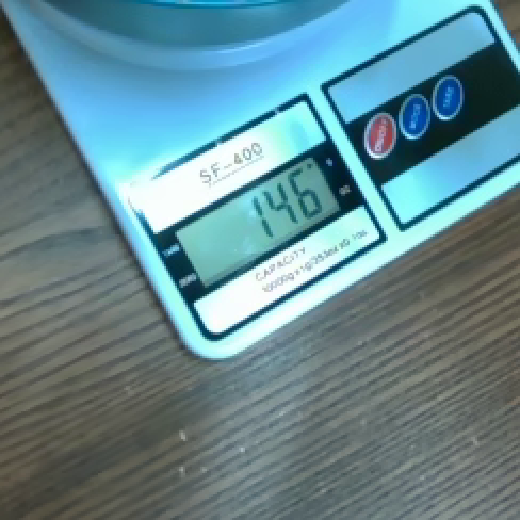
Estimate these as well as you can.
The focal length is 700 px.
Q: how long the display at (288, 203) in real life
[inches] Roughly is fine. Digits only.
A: 2
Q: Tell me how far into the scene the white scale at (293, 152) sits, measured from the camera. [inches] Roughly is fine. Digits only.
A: 9
